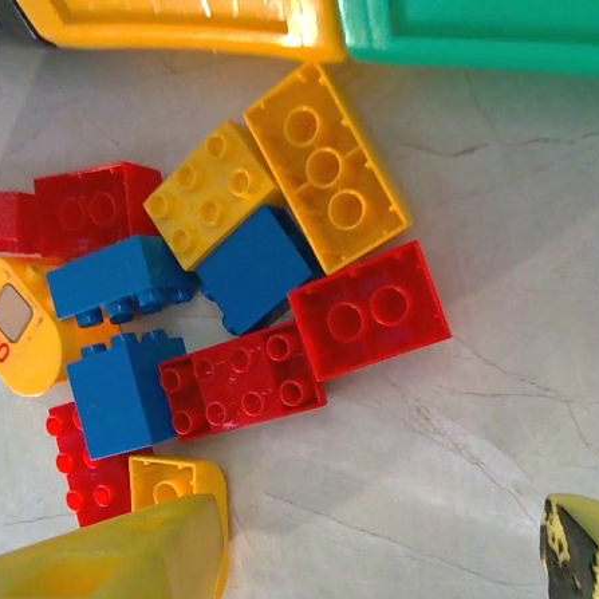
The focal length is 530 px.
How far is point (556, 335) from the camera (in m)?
0.171
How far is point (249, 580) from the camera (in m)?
0.218
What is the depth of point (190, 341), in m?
0.218
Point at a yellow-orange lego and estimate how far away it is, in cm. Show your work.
Pixel: (349, 208)
Edges: (281, 81), (371, 249)
Span in the image = √((371 - 281)² + (249 - 81)²) = 191 px
Actual span ≈ 6.4 cm
Distance from the camera = focal length · actual span / span in the image = 530 · 6.4 / 191 = 17.8 cm
